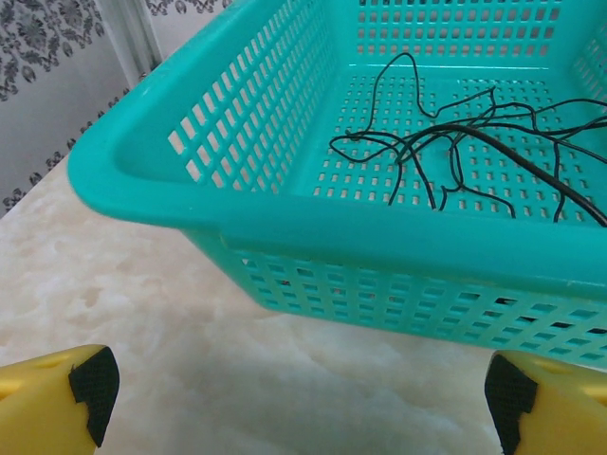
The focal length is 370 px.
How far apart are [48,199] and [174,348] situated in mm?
175

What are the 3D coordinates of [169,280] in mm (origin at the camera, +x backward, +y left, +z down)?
(-210, 72, 28)

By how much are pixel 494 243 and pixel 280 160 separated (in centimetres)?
17.2

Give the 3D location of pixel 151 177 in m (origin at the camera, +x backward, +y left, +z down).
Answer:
(-0.128, 0.050, -0.018)

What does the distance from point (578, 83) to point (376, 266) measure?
1.048ft

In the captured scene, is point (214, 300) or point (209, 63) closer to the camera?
point (209, 63)

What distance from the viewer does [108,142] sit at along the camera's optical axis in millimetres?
114

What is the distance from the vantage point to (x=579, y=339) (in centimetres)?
12.9

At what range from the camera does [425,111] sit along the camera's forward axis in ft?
0.986

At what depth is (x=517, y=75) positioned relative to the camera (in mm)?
324

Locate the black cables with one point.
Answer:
[414,142]

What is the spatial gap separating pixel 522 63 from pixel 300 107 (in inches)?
8.42

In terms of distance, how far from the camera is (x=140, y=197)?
0.095m

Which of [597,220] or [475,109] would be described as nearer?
[597,220]

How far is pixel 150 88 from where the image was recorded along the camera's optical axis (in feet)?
0.455

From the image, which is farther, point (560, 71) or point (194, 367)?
point (560, 71)

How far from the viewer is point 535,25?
31.0cm

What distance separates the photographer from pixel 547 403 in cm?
7.2
